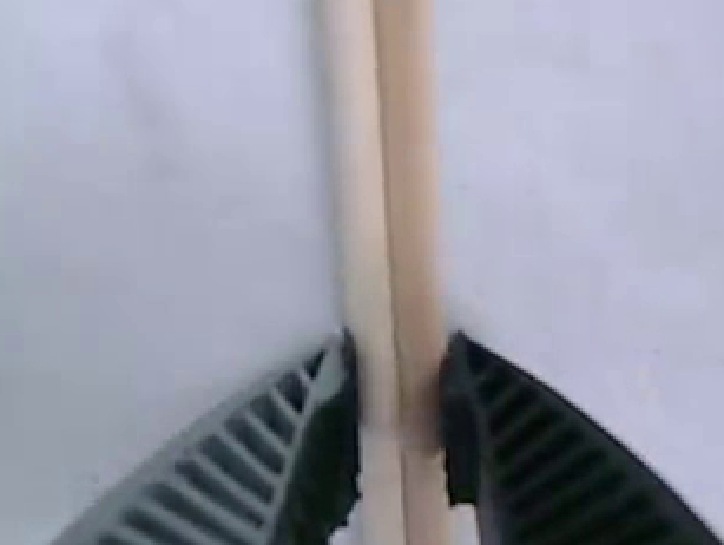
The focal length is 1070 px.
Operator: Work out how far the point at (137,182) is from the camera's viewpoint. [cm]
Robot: 13.7 cm
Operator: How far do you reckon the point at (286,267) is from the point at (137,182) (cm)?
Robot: 2.2 cm
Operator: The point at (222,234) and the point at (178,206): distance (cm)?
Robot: 0.7 cm
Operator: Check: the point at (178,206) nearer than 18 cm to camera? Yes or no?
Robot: yes
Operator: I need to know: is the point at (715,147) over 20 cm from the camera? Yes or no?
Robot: no
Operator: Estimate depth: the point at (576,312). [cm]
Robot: 14.0 cm
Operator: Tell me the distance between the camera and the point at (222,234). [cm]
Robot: 14.0 cm
